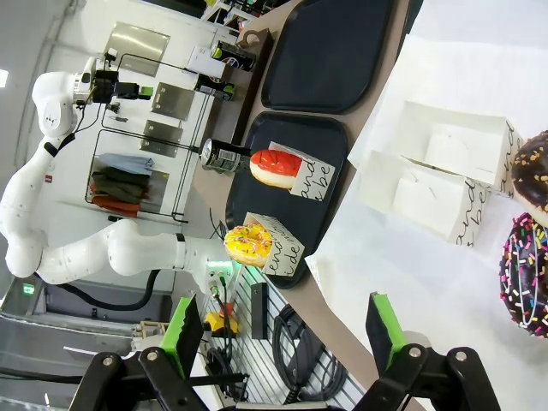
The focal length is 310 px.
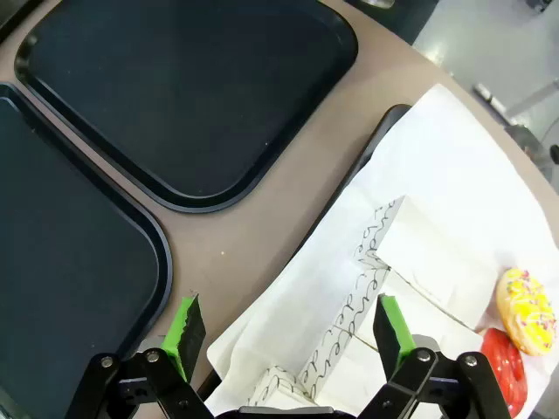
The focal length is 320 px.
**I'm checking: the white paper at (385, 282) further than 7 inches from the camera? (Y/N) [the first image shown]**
Y

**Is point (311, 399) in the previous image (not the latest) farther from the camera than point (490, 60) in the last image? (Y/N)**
N

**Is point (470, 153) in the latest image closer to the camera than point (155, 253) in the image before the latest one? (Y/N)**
Y

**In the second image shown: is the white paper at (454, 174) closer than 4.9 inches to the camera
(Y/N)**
N

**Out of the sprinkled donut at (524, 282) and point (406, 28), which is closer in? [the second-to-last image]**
the sprinkled donut at (524, 282)

